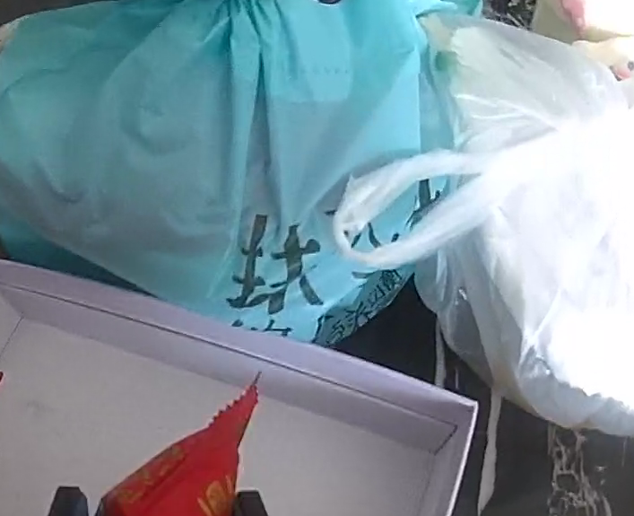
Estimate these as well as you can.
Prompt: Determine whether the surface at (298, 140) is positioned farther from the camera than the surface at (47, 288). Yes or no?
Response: No.

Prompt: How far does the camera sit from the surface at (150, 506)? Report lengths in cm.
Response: 9.5 cm or so.

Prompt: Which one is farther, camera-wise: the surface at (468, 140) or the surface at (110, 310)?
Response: The surface at (110, 310) is the more distant one.

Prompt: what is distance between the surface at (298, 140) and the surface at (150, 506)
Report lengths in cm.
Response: It comes to 10.3 cm.

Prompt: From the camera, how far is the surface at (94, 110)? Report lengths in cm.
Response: The camera is 14.9 cm from the surface at (94, 110).

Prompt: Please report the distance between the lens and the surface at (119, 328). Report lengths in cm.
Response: Close to 22.3 cm.

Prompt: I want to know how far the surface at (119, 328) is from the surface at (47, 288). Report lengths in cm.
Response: Approximately 3.6 cm.

